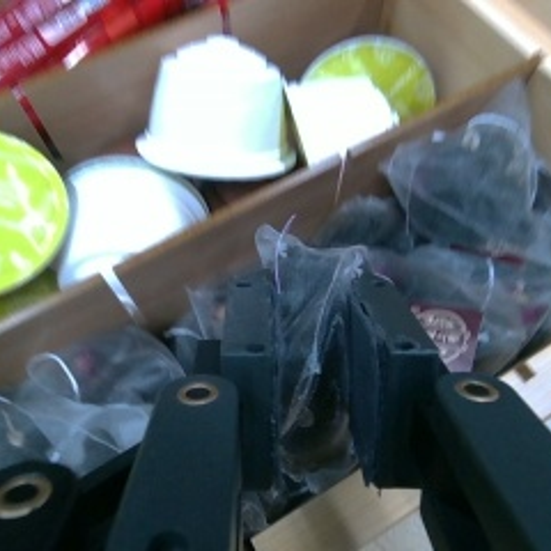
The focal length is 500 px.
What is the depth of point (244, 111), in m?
0.147
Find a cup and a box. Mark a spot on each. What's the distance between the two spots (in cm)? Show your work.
Cup: at (214, 138), depth: about 14.6 cm
Box: at (545, 40), depth: about 15.0 cm
Offset in the image plane: about 10.5 cm
Depth offset = 15.0 - 14.6 = 0.4 cm
Total distance = sqrt(offset in the image plane^2 + depth offset^2) = sqrt(10.5^2 + 0.4^2) = 10.5 cm
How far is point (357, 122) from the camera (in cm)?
15.2
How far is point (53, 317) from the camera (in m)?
0.122
